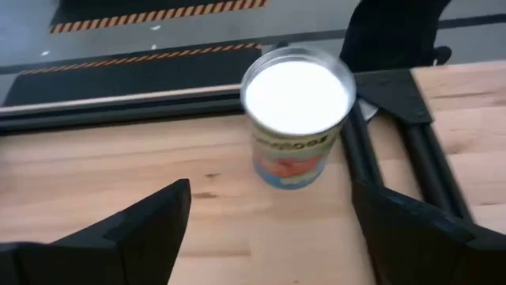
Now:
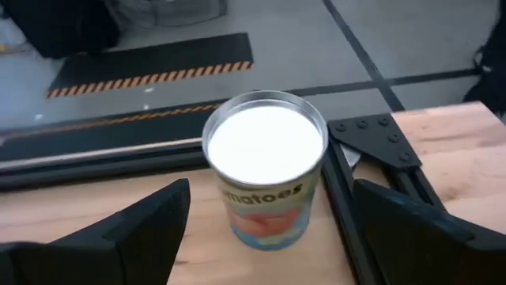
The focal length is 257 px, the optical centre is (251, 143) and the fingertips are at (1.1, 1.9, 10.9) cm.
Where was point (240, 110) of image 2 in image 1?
[274, 64]
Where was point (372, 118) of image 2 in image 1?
[394, 74]
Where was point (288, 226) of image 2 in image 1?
[308, 170]
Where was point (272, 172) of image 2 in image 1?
[303, 124]
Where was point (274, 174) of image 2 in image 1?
[305, 125]
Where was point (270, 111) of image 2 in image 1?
[302, 67]
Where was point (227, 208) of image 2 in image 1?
[254, 151]
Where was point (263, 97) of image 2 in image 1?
[296, 53]
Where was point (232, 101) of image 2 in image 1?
[268, 56]
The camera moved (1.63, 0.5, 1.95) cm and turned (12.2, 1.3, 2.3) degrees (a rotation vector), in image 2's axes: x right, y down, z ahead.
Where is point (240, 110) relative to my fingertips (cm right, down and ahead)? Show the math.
Match in image 1: (274, 64)
Lens distortion: small
With the camera's turn undone = (274, 64) rotated by (-12.2, -1.3, -2.3) degrees = (265, 120)
Shift in x = 265 - 240 = 25 px
Pixels from centre = 265 - 251 = 14 px
Depth = (focal length * move right - pixels from centre * move ahead) / shift = (257 * 1.63 - 14 * 1.95) / 25 = (418.91 - 27.3) / 25 = 391.61 / 25 = 15.7 cm
Right of the camera = (x - centre x) * depth / focal length = (240 - 251) * 15.7 / 257 = -0.7 cm
Down from the camera = (y - centre y) * depth / focal length = (110 - 143) * 15.7 / 257 = -2.0 cm
From the fingertips = (right, down, depth) - fingertips = (-0.7, -2.0, 15.7) - (1.1, 1.9, 10.9) = (-1.8, -3.9, 4.8) cm
Between the fingers? no
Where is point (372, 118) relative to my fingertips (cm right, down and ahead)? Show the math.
Match in image 1: (394, 74)
Lens distortion: small
With the camera's turn undone = (394, 74) rotated by (-12.2, -1.3, -2.3) degrees = (380, 126)
Shift in x = 380 - 372 = 8 px, too small to triangulate
Estimated depth ≈ 24.0 cm
Right of the camera = (x - centre x) * depth / focal length = (372 - 251) * 24.0 / 257 = 11.3 cm
Down from the camera = (y - centre y) * depth / focal length = (118 - 143) * 24.0 / 257 = -2.3 cm
From the fingertips = (right, down, depth) - fingertips = (11.3, -2.3, 24.0) - (1.1, 1.9, 10.9) = (10.2, -4.2, 13.1) cm
Between the fingers? no
